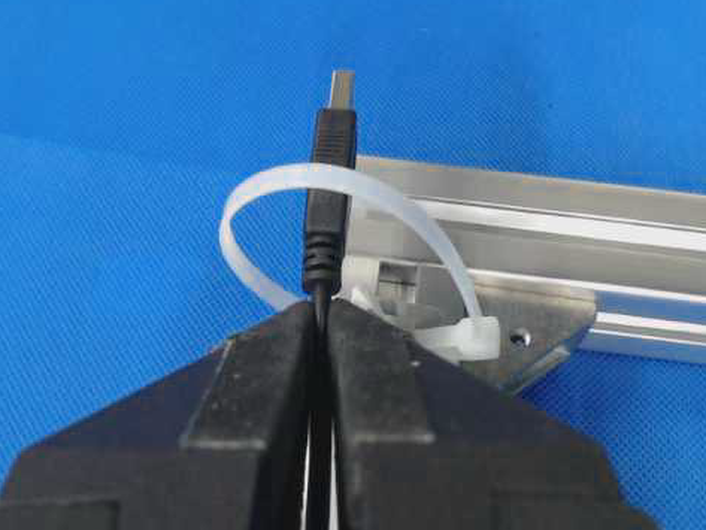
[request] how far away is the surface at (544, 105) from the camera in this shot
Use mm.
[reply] 255
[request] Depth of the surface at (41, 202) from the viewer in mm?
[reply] 234
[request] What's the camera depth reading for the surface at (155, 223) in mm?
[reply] 233
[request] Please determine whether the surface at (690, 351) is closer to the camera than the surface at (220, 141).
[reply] yes
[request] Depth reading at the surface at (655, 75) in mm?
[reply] 261
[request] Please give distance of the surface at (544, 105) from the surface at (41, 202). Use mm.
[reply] 130
